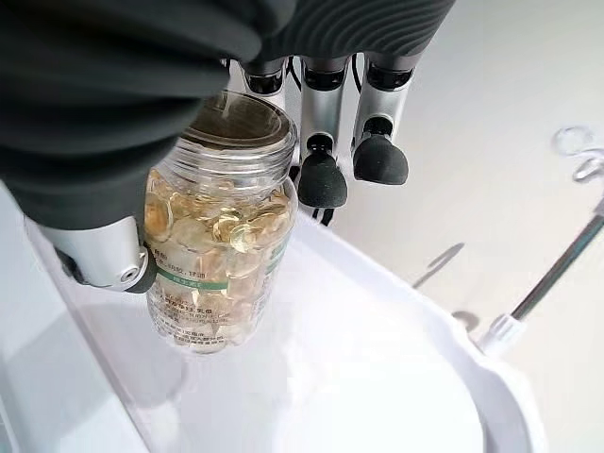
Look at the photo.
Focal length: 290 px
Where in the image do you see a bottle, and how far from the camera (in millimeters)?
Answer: (216,236), 81mm
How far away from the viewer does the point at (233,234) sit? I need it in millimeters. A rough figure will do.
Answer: The distance between the lens and the point at (233,234) is 82mm.
